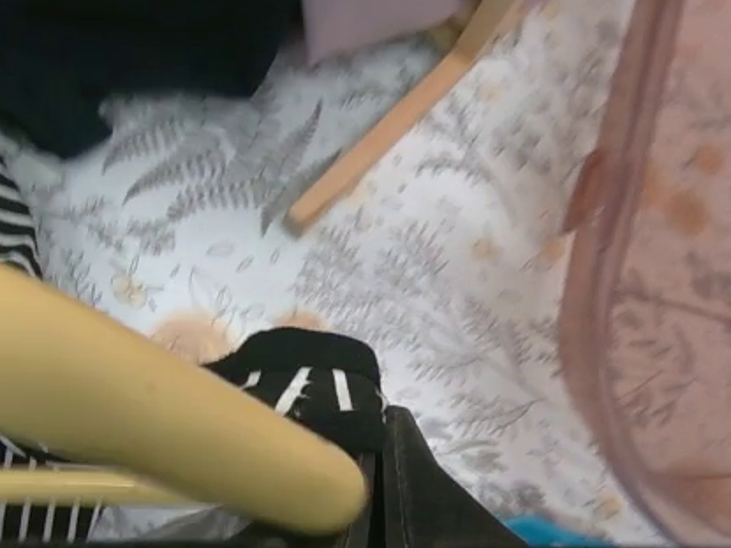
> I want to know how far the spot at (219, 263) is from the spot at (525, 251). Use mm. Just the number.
162
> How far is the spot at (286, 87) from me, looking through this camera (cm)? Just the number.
36.6
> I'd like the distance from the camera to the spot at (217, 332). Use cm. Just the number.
33.5
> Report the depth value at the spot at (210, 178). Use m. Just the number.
0.349
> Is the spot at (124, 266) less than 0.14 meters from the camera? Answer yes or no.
No
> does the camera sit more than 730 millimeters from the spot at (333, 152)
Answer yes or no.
No
